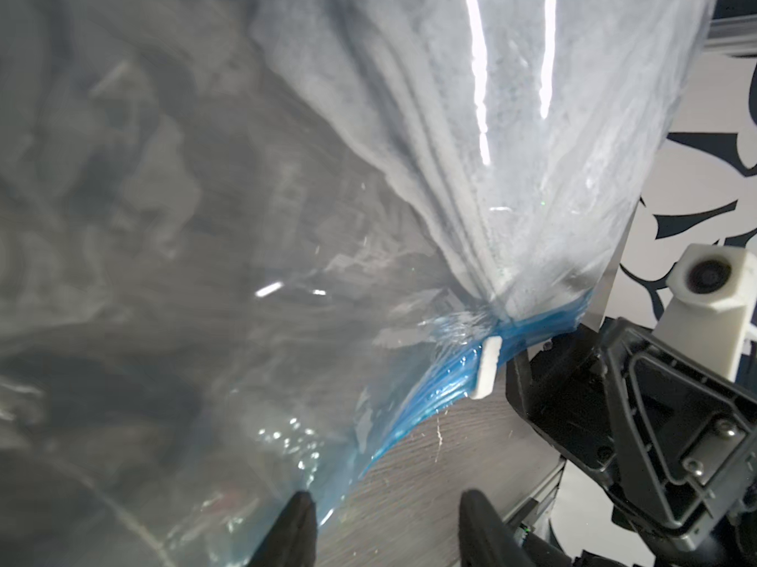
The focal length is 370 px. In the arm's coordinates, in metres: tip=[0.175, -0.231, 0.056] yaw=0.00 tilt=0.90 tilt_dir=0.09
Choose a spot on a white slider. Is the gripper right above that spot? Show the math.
White slider: pixel (486, 368)
Where the gripper would land: (279, 440)
Offset right in the image: about 0.102 m
Offset up in the image: about -0.014 m, ignoring height (the point only appears above the landing spot because of the viewpoint)
Image right, in the arm's axes = (cos(yaw), sin(yaw)) = (cos(0.00), sin(0.00)) = (1.000, 0.000)
Image up, in the arm's axes = (-sin(yaw), cos(yaw)) = (0.000, 1.000)
Move = offset right * image right + offset up * image up = 0.102 * (1.000, 0.000) + (-0.014) * (0.000, 1.000) = (0.102, -0.014) m
Target = tip + move = (0.175, -0.231) + (0.102, -0.014) = (0.277, -0.245) m
Distance to move = sqrt(0.102^2 + (-0.014)^2) = 0.103 m
Lined up (within 0.02 m)? 0.103 >= 0.02, so no
